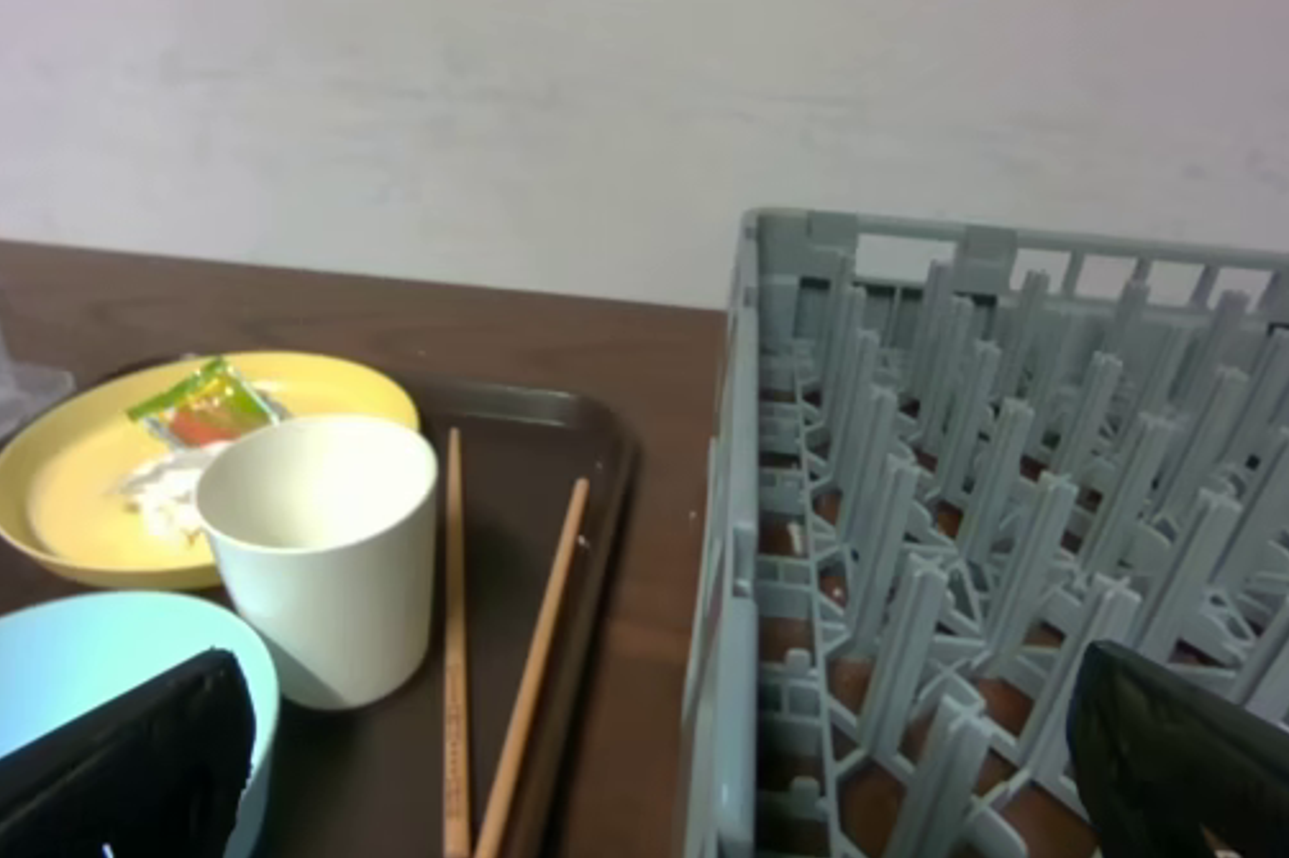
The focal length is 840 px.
How much jaw opening does the cup at 319,487 require? (Unit: meters) Reply in plain English.
Answer:
For the cup at 319,487, the width is 0.064 m.
Sanity check: how long is the cup at 319,487 really? (Unit: meters) Reply in plain English.
Answer:
In the real world, the longest dimension of the cup at 319,487 is about 0.100 m.
Estimate how far from the lens the blue bowl at 26,669 is. (Unit: meters) Reply in plain English.
Answer:
In camera coordinates, the blue bowl at 26,669 has a depth of 0.260 m.
how far the blue bowl at 26,669 from the plate at 62,516
(Unit: meters) Reply in plain English.
Answer:
The blue bowl at 26,669 and the plate at 62,516 sit about 0.132 m from each other.
